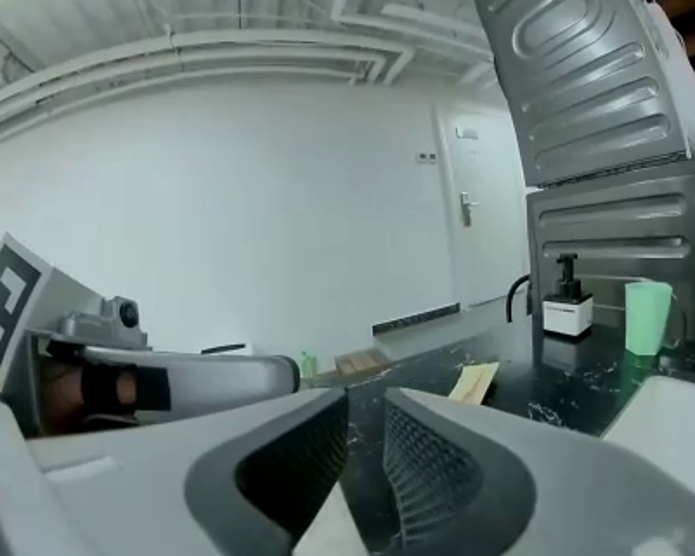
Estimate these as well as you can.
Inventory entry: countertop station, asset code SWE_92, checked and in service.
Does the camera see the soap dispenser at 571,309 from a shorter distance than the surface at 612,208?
Yes

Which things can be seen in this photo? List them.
Gripper jaws, pump bottle, green cup, dark countertop, door, wall, ceiling pipes

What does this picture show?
A wide-angle view past two gripper jaws shows a dark countertop with a few items on it, in front of a white wall and a door.

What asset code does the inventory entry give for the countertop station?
SWE_92

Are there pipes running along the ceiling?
Yes, white pipes run along the ceiling.

